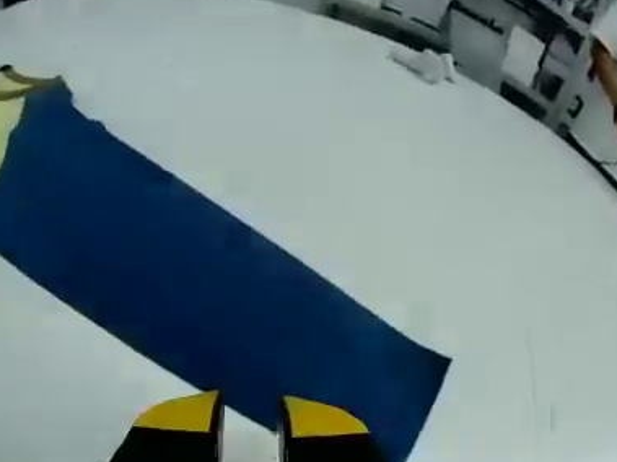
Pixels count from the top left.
What's the depth to the small white cloth near 420,64?
595 millimeters
Looking at this photo, what's the depth of pixel 490,173?
405 millimeters
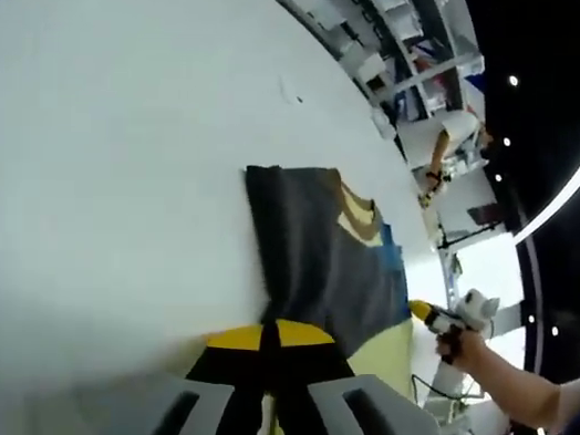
What's the depth to pixel 383,276?
294 millimeters
Looking at this photo, what's the depth of the grey cloth near 320,259?
174 millimeters
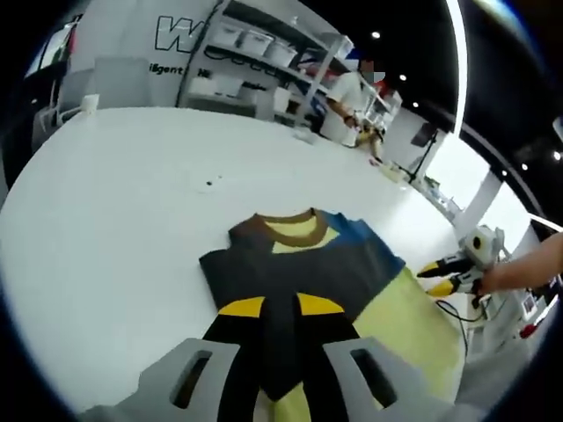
What's the depth to the yellow template near 413,312?
222 millimeters
Looking at this photo, what's the depth of the garment near 303,264?
227 millimeters
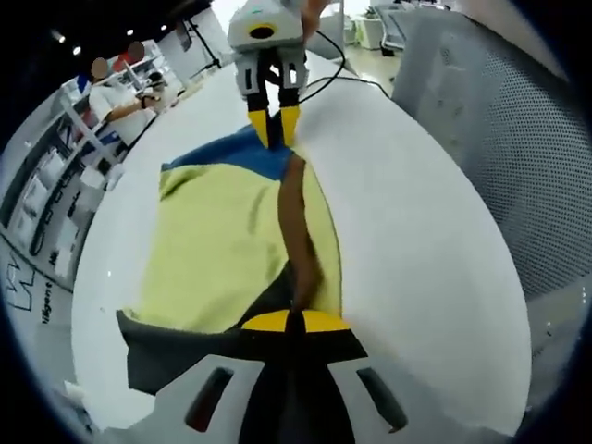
What's the depth to the yellow garment near 222,230?
186 millimeters
Looking at this photo, what's the depth of the white table near 416,268?
116 millimeters
